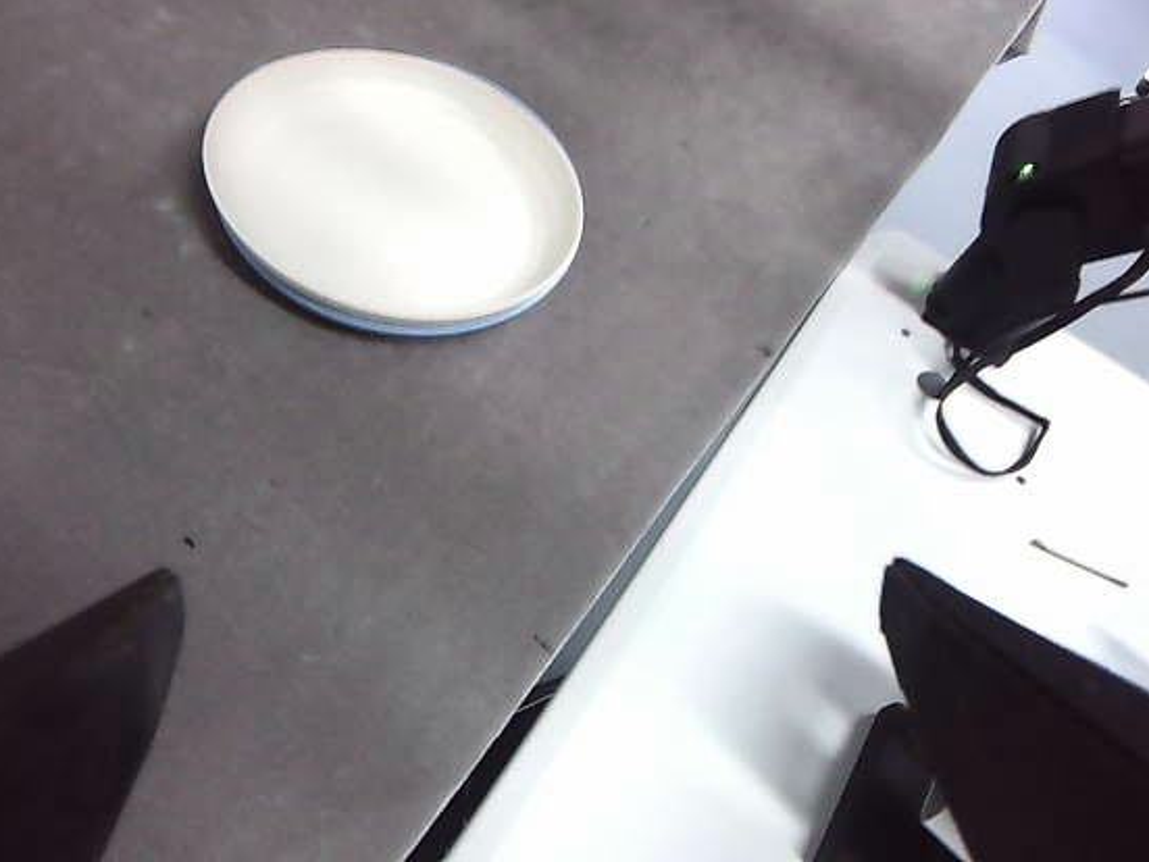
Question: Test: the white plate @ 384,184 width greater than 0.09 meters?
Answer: yes

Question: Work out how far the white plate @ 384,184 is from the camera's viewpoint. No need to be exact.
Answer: about 0.53 meters

